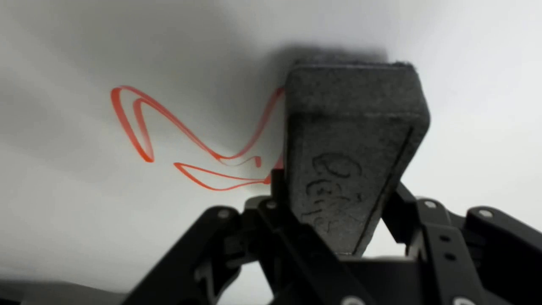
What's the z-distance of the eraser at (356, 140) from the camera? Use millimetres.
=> It's 108 mm away.
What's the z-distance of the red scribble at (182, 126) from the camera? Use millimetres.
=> It's 178 mm away.
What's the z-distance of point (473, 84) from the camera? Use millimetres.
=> It's 142 mm away.
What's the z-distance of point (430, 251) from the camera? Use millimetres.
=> It's 90 mm away.
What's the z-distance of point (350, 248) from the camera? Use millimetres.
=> It's 177 mm away.
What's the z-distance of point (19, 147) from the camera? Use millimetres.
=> It's 205 mm away.
